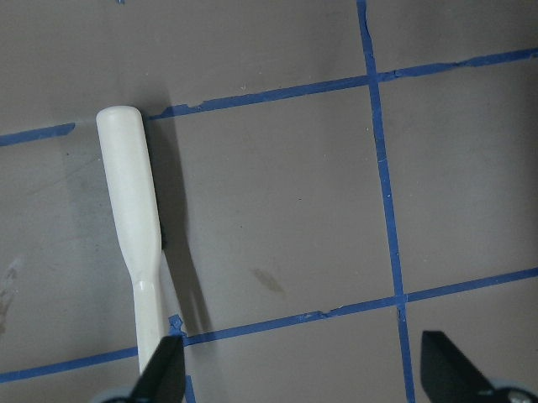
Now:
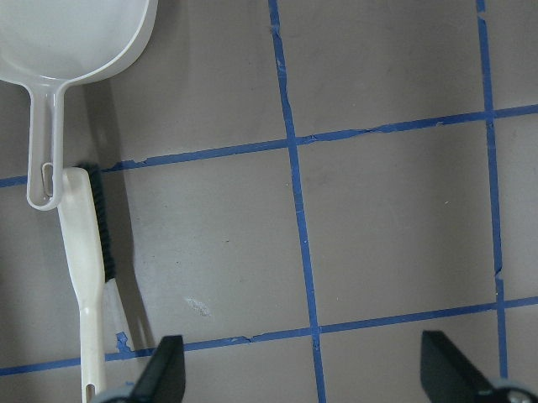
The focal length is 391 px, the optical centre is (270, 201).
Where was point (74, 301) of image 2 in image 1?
[115, 280]
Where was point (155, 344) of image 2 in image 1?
[211, 328]
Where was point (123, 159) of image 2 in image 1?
[174, 103]
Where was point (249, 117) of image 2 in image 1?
[323, 50]
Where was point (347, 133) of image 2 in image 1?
[434, 68]
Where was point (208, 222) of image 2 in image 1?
[276, 177]
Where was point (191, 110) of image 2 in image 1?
[255, 42]
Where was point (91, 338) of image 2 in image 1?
[151, 319]
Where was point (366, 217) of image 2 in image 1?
[456, 165]
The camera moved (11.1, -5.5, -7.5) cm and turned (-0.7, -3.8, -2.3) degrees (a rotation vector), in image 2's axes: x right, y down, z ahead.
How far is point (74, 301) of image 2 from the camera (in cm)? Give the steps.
Same point in image 1: (115, 280)
Lens distortion: small
Corrected for the turn = (115, 280) rotated by (0.7, 3.8, 2.3) degrees = (142, 268)
Shift in x = 142 - 74 = 68 px
Pixels from centre = 142 - 270 = -128 px
Depth = (focal length · move right - pixels from centre · move ahead) / shift = (391 · 11.1 - (-128) · (-7.5)) / 68 = (4340.1 - 960) / 68 = 3380.1 / 68 = 49.7 cm
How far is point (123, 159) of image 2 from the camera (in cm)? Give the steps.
Same point in image 1: (174, 103)
Lens distortion: small
Corrected for the turn = (174, 103) rotated by (0.7, 3.8, 2.3) degrees = (205, 96)
Shift in x = 205 - 123 = 82 px
Pixels from centre = 205 - 270 = -65 px
Depth = (focal length · move right - pixels from centre · move ahead) / shift = (391 · 11.1 - (-65) · (-7.5)) / 82 = (4340.1 - 487.5) / 82 = 3852.6 / 82 = 47.0 cm
